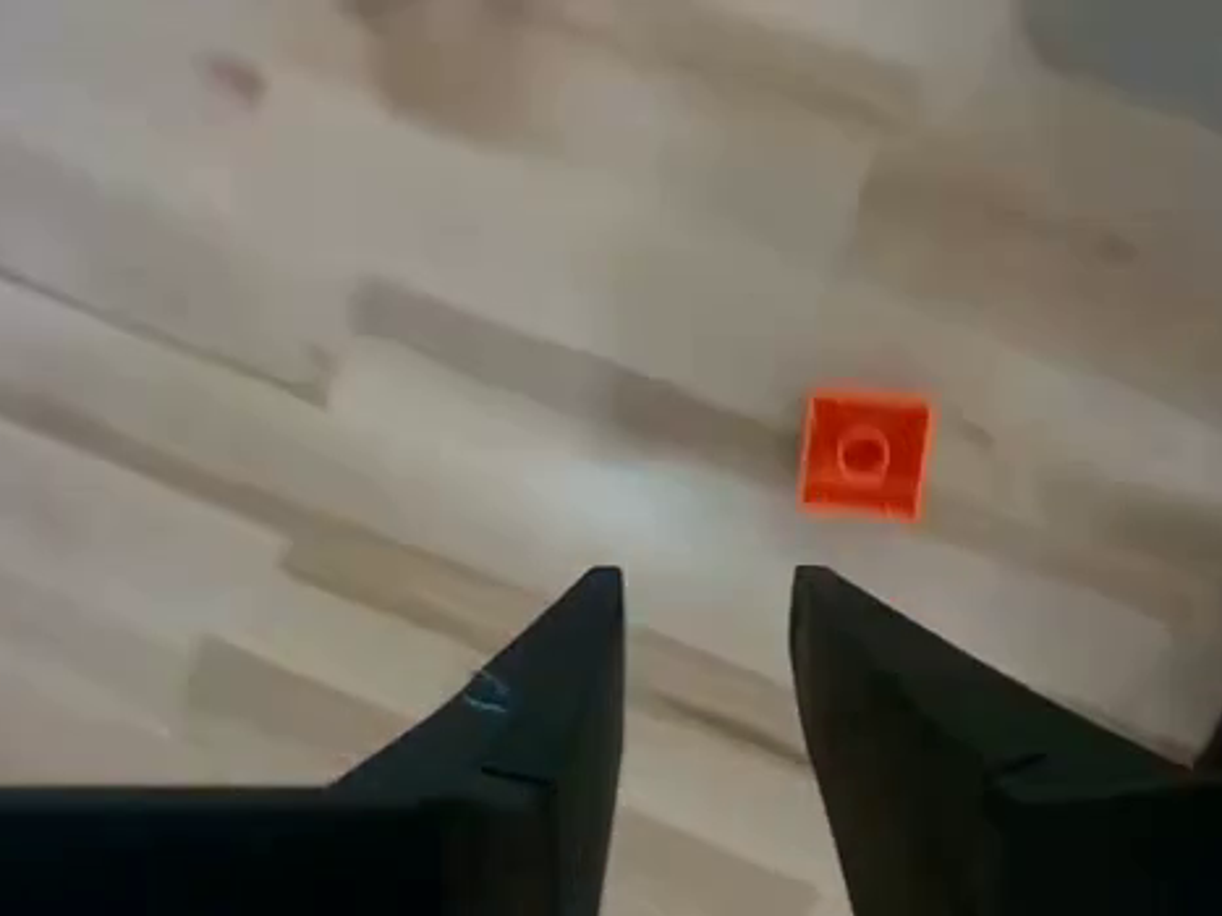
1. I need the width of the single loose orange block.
Approximately 0.033 m
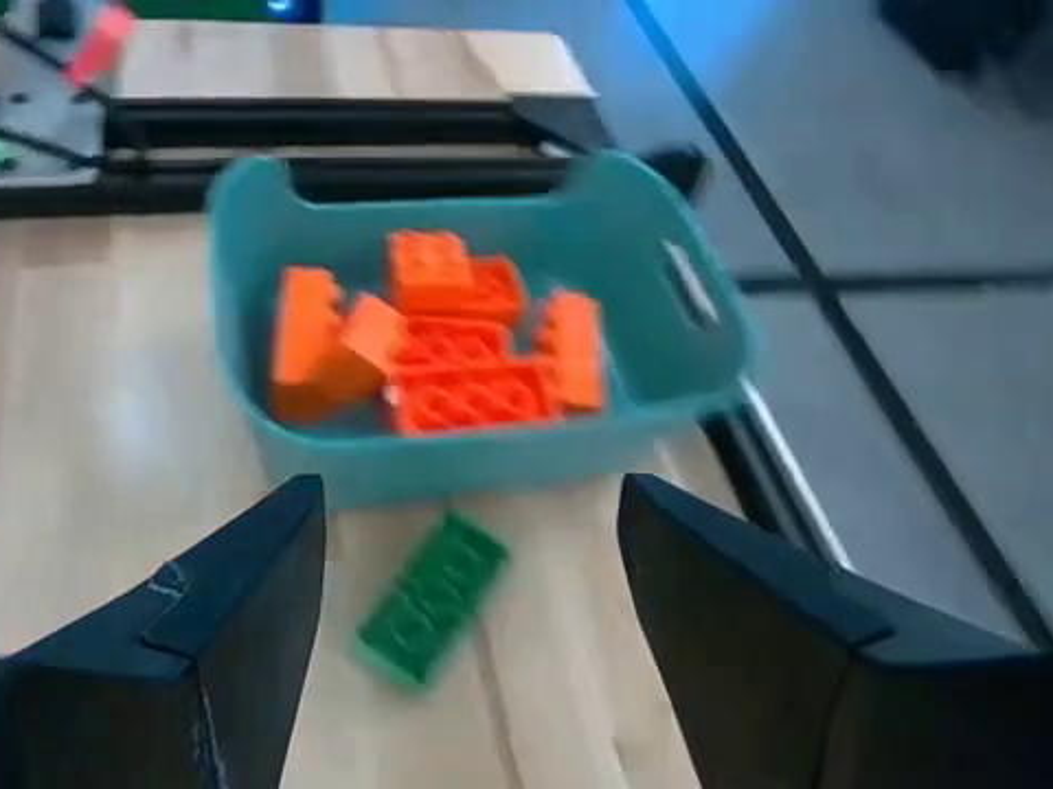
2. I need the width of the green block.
Approximately 0.033 m
